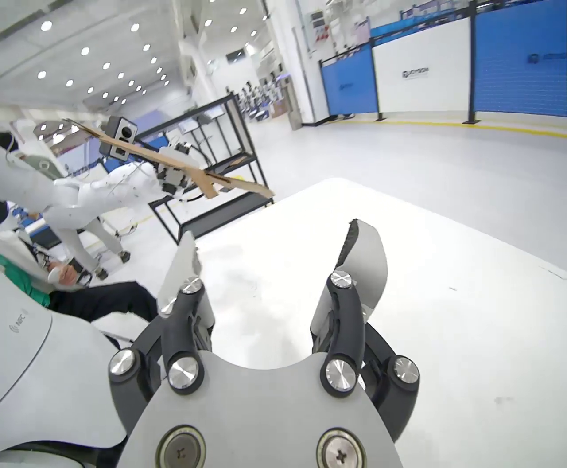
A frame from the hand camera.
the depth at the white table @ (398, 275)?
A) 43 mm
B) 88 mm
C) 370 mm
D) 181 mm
C)

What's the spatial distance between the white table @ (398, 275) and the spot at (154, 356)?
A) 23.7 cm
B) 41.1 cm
B)

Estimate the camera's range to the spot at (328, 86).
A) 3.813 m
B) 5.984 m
A)

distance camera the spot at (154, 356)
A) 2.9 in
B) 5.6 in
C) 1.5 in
A)

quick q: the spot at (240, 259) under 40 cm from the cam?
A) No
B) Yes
A)

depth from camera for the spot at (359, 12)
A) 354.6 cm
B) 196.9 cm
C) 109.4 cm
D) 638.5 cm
A)

